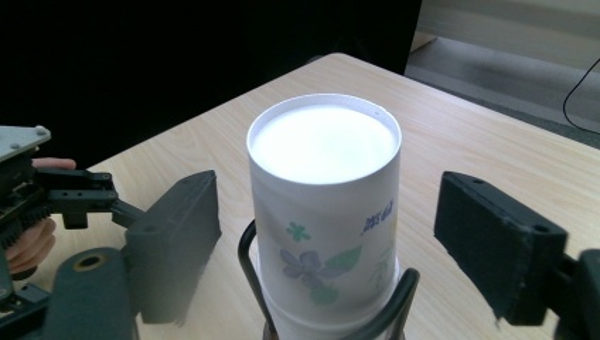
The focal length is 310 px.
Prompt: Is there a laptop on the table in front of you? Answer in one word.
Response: No

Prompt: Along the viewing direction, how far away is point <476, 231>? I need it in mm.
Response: 80

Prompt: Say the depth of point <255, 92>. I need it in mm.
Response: 534

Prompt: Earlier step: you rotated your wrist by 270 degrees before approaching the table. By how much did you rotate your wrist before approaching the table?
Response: 270 degrees

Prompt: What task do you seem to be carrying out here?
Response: Grasping a cup

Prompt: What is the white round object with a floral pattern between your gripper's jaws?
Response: It is a white cup printed with flowers and leaves.

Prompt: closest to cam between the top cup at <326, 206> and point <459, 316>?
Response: top cup at <326, 206>

